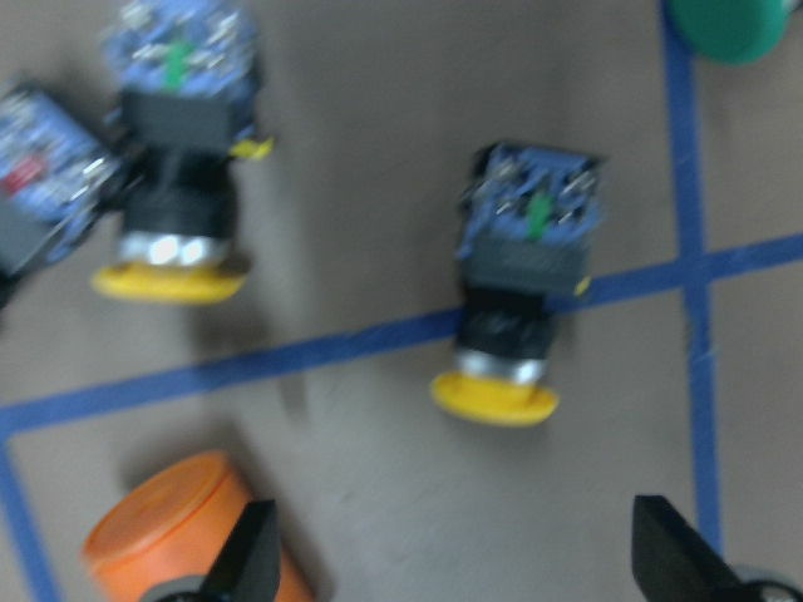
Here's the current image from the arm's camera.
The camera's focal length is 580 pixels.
Prompt: What's the straight-line gap from fingertip to the orange cylinder (centimetres)? Spell it out.
Response: Eight centimetres

